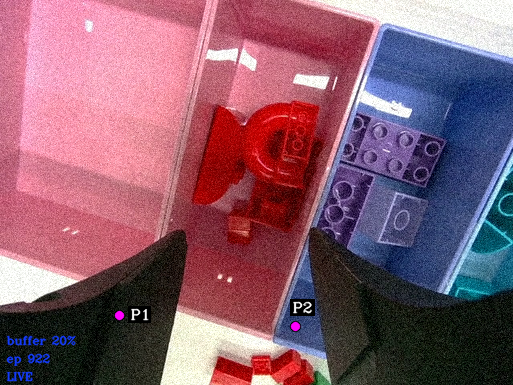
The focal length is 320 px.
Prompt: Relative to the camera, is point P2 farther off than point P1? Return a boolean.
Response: true

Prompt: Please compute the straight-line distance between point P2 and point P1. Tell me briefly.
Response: roughly 0.128 meters

